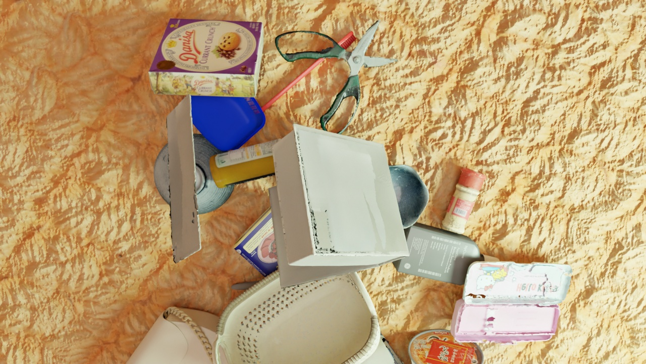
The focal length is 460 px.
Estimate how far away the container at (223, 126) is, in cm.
72.8
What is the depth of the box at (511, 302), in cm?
79.5
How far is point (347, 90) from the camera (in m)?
0.73
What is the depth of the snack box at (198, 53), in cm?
68.6
